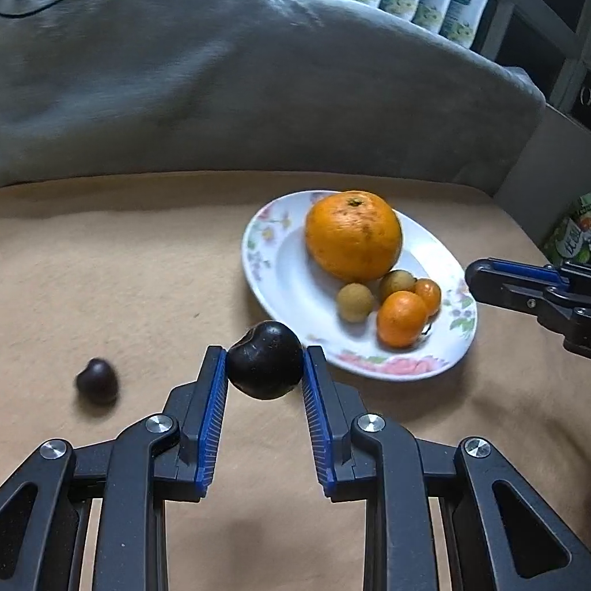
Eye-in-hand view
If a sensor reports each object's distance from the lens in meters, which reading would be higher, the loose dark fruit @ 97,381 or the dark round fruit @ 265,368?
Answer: the loose dark fruit
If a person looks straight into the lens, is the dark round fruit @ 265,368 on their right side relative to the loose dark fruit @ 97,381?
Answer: no
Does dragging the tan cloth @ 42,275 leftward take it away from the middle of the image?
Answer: yes
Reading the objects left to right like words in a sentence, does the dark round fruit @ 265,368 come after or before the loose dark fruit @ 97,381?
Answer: after
